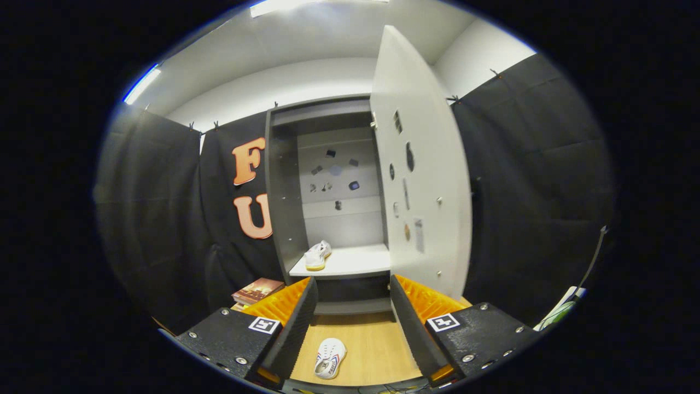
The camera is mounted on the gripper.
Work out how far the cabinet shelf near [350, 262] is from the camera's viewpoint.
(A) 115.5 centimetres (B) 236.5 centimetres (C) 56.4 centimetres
C
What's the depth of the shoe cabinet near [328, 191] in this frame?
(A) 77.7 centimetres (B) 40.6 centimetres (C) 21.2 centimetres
A
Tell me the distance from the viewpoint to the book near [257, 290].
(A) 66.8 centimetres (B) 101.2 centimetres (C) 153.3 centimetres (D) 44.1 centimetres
A
